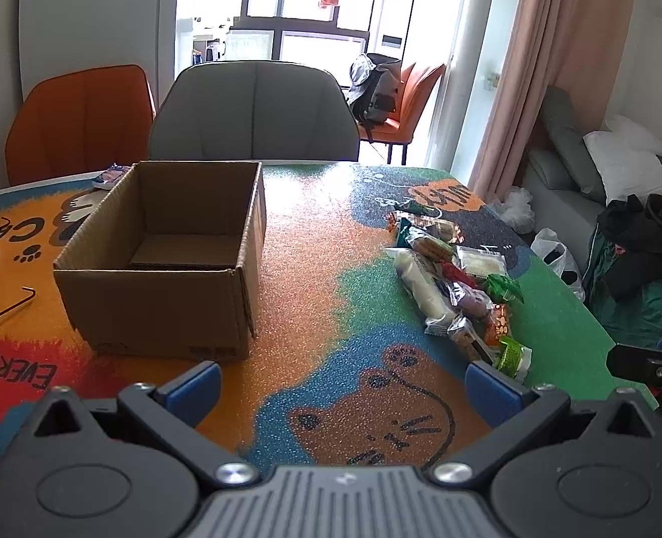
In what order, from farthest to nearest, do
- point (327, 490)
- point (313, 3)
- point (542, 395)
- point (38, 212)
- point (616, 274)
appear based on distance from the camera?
point (313, 3) → point (616, 274) → point (38, 212) → point (542, 395) → point (327, 490)

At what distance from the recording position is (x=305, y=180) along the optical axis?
2.034 ft

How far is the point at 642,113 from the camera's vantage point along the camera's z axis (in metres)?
1.58

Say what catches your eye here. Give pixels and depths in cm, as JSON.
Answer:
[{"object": "orange chair", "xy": [78, 116], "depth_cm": 75.3}, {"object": "grey chair", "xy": [254, 116], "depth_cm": 79.1}]

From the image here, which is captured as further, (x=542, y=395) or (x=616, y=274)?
(x=616, y=274)

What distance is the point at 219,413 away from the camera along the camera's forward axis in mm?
273

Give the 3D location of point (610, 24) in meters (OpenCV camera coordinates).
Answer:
(1.688, -1.542, 1.428)

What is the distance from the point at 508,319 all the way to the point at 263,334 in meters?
0.25

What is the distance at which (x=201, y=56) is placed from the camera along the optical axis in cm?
151.9

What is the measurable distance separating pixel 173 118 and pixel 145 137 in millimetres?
179

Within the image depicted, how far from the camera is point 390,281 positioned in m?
0.43

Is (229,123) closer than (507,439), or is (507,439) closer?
(507,439)

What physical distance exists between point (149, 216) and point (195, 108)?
1.416ft

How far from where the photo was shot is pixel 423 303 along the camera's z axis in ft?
1.23

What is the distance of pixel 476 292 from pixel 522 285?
0.12 m

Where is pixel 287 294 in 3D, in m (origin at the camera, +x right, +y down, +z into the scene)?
(-0.046, 0.027, 0.394)

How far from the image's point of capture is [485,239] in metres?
0.54

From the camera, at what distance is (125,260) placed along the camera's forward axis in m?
0.36
